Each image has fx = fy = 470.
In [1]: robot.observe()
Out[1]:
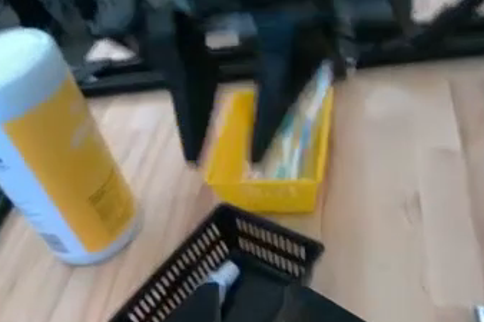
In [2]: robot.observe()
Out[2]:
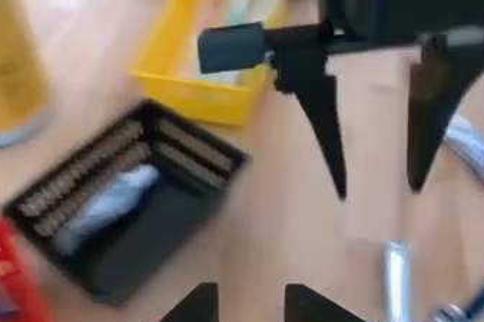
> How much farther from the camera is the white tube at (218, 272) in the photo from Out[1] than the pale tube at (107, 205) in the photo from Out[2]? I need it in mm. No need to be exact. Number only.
62
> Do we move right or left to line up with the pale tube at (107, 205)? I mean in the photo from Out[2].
left
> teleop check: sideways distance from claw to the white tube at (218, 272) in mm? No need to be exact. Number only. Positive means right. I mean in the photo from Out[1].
-5
